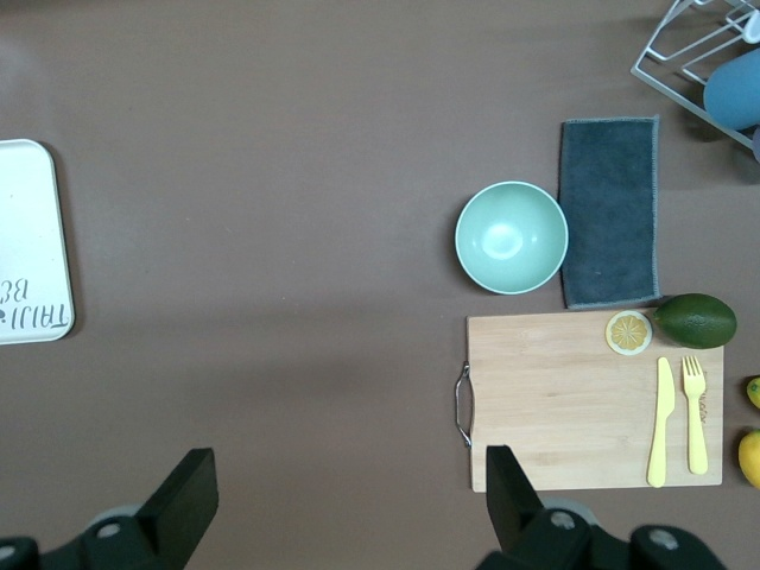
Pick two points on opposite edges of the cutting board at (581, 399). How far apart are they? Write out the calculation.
Physical span: about 32.5 cm
Opposite edges: (473, 402), (722, 396)
Span in the image = sqrt((722 - 473)^2 + (402 - 396)^2) = 249 px
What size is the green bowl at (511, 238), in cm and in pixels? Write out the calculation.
Physical span: about 13.2 cm
Opposite edges: (455, 238), (567, 238)
Span in the image = 567 - 455 = 112 px
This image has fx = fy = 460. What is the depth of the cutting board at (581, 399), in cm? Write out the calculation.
Depth = focal length * physical span / span in the image = 460 * 32.5 / 249 = 60.0 cm
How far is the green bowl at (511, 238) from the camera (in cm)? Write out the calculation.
Depth = focal length * physical span / span in the image = 460 * 13.2 / 112 = 54.2 cm
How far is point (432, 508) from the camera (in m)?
0.62
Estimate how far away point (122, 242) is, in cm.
60.7
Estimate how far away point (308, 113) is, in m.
0.59
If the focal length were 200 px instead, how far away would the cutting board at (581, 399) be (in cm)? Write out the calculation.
Depth = focal length * physical span / span in the image = 200 * 32.5 / 249 = 26.1 cm
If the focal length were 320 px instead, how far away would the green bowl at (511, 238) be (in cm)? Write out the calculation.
Depth = focal length * physical span / span in the image = 320 * 13.2 / 112 = 37.7 cm
